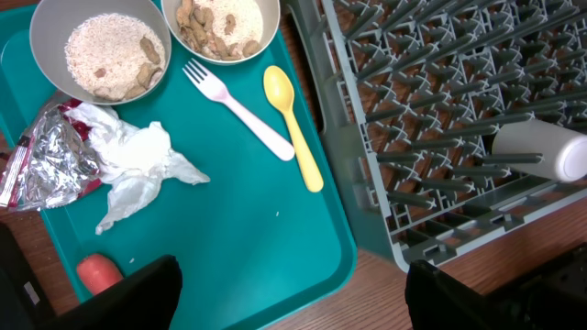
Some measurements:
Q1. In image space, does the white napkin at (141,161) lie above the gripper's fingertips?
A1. Yes.

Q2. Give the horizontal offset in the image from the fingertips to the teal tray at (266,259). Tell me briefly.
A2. Close to 34 mm left.

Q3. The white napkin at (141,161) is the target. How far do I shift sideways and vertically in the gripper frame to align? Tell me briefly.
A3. Move 157 mm left and 58 mm down.

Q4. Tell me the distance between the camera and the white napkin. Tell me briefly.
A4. The camera is 305 mm from the white napkin.

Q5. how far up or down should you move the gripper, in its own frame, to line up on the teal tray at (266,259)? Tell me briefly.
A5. It's 190 mm down in the gripper's frame.

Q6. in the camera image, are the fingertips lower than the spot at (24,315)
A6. No.

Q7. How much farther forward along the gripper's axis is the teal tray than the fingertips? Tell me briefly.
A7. Approx. 205 mm.

